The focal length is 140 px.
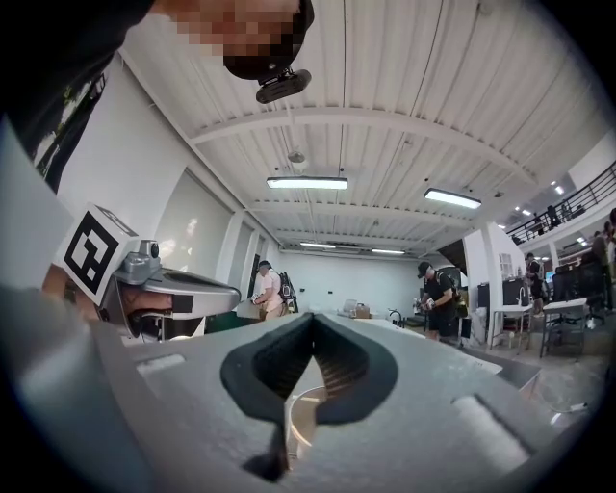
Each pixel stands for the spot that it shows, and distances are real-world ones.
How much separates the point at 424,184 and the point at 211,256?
14.581 ft

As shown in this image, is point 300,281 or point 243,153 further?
point 300,281

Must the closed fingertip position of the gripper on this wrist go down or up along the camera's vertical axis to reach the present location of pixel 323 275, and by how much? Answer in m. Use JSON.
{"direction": "down", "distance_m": 1.240}

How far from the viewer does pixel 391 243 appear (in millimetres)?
4642

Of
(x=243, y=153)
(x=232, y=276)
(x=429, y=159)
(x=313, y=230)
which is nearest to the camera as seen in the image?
(x=429, y=159)

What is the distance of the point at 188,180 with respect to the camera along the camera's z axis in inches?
77.69

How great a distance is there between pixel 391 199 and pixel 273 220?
3.339 metres

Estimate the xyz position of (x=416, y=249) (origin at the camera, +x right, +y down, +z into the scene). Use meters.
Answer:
(4.136, 0.258, 4.924)

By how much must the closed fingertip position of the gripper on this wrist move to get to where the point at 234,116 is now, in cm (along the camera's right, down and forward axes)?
(-96.8, -169.9, 129.1)

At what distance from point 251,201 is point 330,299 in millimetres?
4445

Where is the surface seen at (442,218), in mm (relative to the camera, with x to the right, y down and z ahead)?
(3260, -620, 2829)

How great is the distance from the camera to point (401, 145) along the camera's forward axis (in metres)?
1.553

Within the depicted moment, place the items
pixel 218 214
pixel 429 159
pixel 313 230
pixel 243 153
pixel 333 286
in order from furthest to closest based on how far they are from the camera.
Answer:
pixel 333 286
pixel 313 230
pixel 218 214
pixel 243 153
pixel 429 159

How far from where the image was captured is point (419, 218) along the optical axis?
2.941 meters

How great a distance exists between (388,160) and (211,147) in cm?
279.0

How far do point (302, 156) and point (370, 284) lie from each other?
5.277m

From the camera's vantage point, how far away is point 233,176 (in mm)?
2577

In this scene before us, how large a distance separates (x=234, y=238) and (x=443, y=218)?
16.929ft

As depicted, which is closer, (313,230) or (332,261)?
(313,230)

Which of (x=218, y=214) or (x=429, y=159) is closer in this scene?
(x=429, y=159)

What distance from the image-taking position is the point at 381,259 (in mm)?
5574

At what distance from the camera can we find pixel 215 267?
291.7cm

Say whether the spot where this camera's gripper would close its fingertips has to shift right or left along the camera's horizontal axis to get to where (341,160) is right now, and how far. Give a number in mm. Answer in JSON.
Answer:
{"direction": "right", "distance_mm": 482}

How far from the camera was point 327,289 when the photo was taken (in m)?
5.535

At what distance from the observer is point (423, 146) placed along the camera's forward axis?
1.460m

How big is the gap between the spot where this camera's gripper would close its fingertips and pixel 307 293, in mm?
5791

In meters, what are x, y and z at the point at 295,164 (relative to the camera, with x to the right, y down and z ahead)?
(-0.181, -1.035, 1.764)
